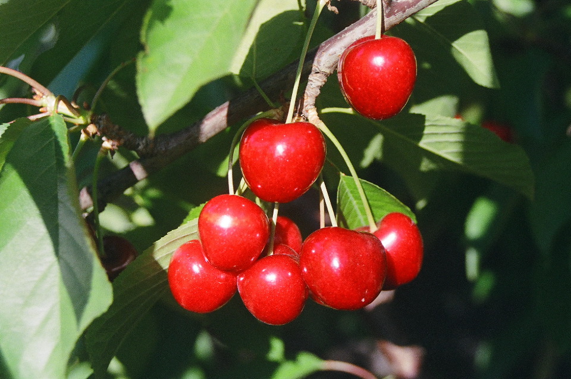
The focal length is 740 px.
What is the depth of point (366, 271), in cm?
19.6
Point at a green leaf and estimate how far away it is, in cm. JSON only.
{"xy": [454, 149], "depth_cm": 24.1}
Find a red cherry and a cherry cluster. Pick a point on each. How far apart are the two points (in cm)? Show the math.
Red cherry: at (343, 267), depth ≈ 19.3 cm
Cherry cluster: at (284, 181), depth ≈ 19.1 cm
Difference across the image ≈ 2.7 cm
Depth difference = 19.3 − 19.1 = 0.2 cm
Straight-line distance = √(difference across the image² + depth difference²) = √(2.7² + 0.2²) = 2.7 cm
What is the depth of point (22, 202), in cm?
18.8
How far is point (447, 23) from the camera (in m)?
0.244
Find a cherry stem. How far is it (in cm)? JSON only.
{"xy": [351, 170], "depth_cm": 21.6}
